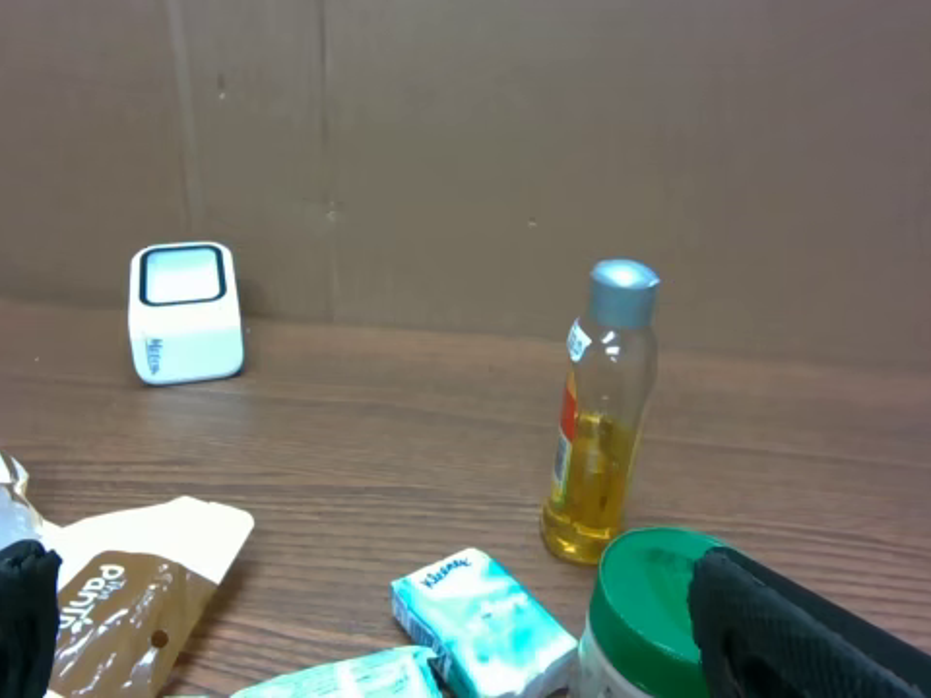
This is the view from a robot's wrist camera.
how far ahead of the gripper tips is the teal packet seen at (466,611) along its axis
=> 136 millimetres.
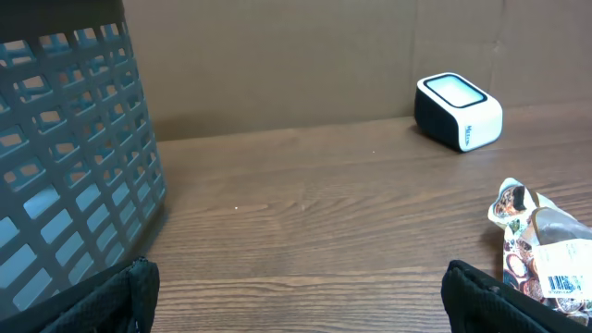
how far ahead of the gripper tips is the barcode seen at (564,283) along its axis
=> 94 millimetres.
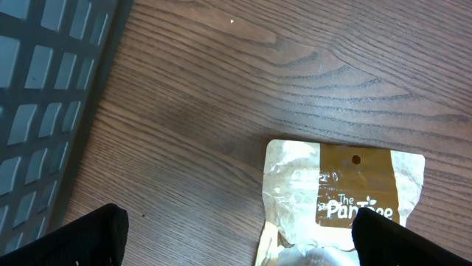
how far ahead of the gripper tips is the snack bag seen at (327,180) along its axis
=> 84 millimetres.
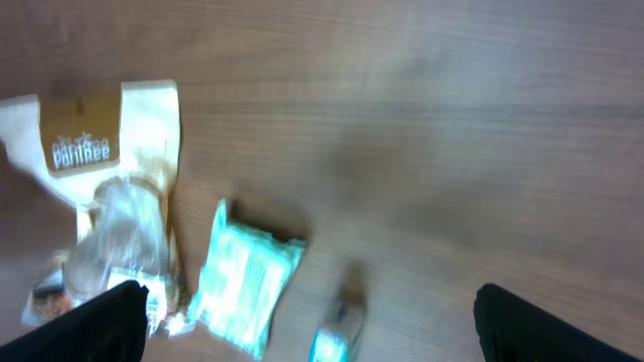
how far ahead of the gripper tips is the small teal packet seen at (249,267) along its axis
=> 128 millimetres.
